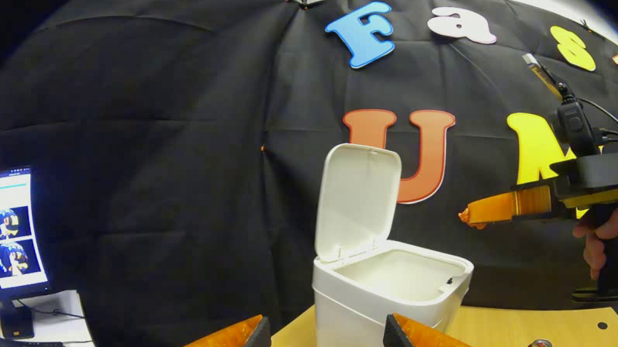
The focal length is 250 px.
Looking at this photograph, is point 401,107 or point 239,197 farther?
point 239,197

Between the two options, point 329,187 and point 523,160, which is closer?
point 329,187

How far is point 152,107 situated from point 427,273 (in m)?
0.773

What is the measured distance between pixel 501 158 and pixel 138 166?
0.918 m

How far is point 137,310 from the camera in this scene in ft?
1.567

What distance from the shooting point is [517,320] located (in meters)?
0.372

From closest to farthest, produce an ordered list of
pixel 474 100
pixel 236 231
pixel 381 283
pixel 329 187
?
pixel 329 187 < pixel 381 283 < pixel 474 100 < pixel 236 231

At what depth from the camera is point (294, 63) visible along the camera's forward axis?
791 millimetres

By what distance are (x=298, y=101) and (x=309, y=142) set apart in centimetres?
16.5

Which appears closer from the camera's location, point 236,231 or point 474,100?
point 474,100

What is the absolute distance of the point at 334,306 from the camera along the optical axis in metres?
0.264

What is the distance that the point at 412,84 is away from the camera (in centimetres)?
63.7

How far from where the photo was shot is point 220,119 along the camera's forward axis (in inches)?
27.14

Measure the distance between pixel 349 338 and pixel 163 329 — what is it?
0.626m

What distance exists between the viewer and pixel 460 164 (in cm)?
54.5

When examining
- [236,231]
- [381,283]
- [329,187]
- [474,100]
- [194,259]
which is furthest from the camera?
[236,231]

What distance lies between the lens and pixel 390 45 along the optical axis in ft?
2.188

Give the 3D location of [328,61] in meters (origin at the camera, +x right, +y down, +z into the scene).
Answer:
(0.054, -0.436, 0.763)

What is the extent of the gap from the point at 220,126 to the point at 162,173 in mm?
223

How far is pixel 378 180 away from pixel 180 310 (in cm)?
68.6

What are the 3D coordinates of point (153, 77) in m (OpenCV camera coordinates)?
(-0.430, -0.325, 0.542)

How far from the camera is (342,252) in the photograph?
13.34 inches

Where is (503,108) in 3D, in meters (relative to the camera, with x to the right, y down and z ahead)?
(0.500, -0.230, 0.493)
